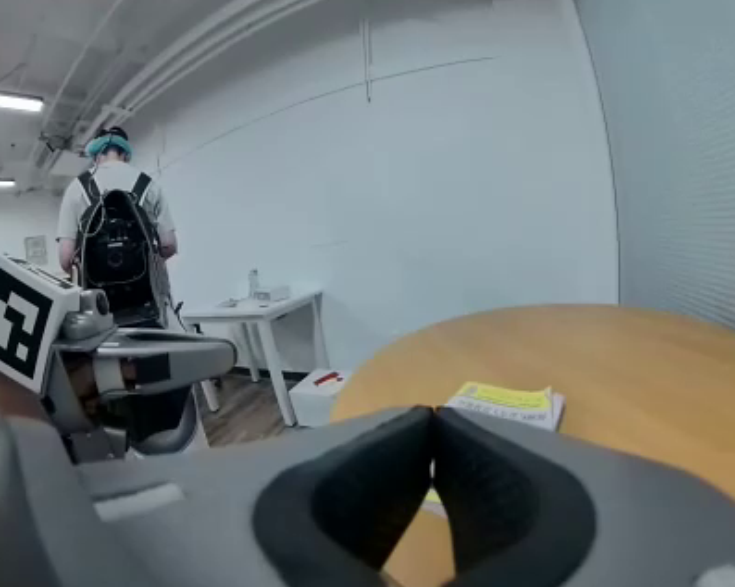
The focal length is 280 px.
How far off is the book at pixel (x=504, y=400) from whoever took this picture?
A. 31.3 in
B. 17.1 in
B.
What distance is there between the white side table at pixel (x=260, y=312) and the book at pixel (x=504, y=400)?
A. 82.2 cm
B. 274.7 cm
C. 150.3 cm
C.
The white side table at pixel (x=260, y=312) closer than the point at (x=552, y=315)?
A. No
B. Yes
A.
